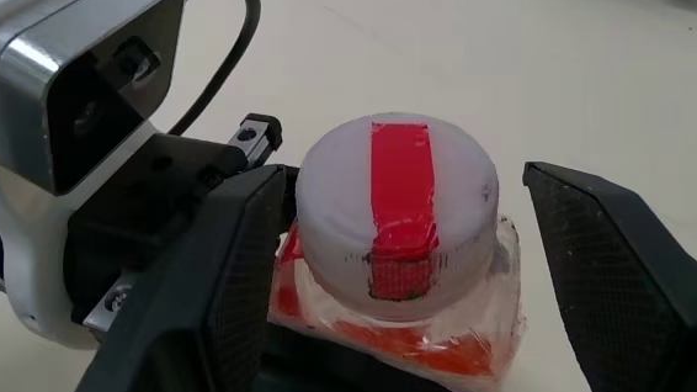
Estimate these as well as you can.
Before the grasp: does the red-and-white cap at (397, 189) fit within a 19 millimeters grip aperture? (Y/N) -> N
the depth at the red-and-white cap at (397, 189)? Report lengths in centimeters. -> Around 8.9 centimeters
